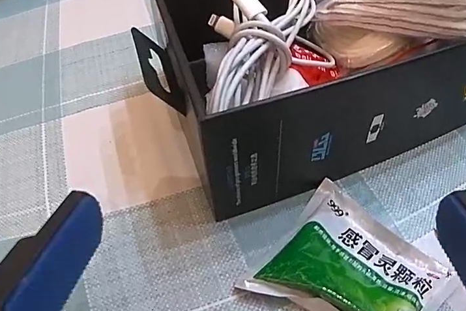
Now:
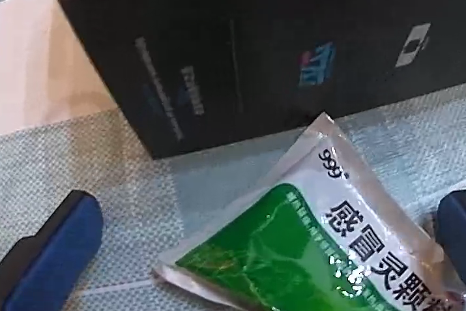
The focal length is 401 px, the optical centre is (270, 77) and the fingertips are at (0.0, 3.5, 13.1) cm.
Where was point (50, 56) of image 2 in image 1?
[119, 159]
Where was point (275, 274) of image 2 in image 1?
[318, 270]
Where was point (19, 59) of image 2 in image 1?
[94, 162]
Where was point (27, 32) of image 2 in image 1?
[94, 141]
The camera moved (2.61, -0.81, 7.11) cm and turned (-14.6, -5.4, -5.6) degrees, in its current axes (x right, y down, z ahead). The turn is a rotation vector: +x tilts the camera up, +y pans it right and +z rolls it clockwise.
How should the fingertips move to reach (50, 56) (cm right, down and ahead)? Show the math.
Same point in image 1: (119, 159)
Lens distortion: too large to triangulate
Depth ~ 14.7 cm
Right of the camera ~ -9.1 cm
Down from the camera ~ -0.9 cm
From the fingertips = (right, down, depth) - fingertips = (-9.1, -0.9, 14.7) - (0.0, 3.5, 13.1) = (-9.1, -4.4, 1.6) cm
Between the fingers? no
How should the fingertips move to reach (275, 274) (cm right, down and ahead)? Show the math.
Same point in image 1: (318, 270)
Lens distortion: too large to triangulate
Depth ~ 9.2 cm
Right of the camera ~ 0.1 cm
Down from the camera ~ 5.0 cm
From the fingertips = (right, down, depth) - fingertips = (0.1, 5.0, 9.2) - (0.0, 3.5, 13.1) = (0.1, 1.5, -3.9) cm
Between the fingers? maybe
